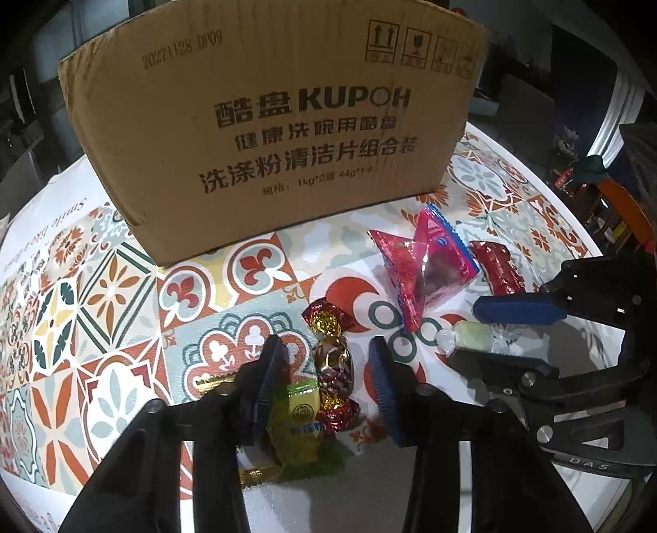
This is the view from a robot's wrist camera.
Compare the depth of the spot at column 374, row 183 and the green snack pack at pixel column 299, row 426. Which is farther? The spot at column 374, row 183, by depth.
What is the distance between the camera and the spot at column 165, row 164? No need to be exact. That's 0.09 m.
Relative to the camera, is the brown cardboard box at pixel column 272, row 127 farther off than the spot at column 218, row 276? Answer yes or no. no
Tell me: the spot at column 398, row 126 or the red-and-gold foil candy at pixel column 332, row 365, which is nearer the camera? Looks like the red-and-gold foil candy at pixel column 332, row 365.
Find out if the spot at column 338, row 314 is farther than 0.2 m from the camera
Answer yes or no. no
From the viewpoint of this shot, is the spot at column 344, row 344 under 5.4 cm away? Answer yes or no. no
